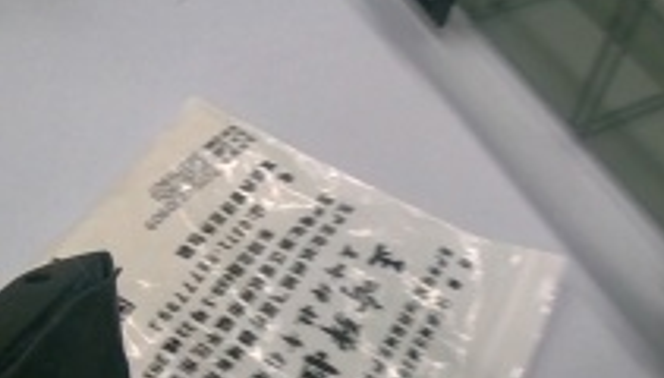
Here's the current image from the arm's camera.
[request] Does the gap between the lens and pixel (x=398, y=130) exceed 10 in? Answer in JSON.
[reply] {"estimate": false}
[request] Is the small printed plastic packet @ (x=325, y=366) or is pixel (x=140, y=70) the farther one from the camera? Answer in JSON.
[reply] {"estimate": "pixel (x=140, y=70)"}
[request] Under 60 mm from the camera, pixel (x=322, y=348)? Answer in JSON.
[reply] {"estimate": false}
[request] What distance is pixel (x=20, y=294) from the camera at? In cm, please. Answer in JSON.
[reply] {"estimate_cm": 7.9}
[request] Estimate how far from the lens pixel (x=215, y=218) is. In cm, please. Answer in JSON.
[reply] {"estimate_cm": 15.3}
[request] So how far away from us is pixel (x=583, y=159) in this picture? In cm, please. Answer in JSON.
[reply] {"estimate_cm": 16.6}
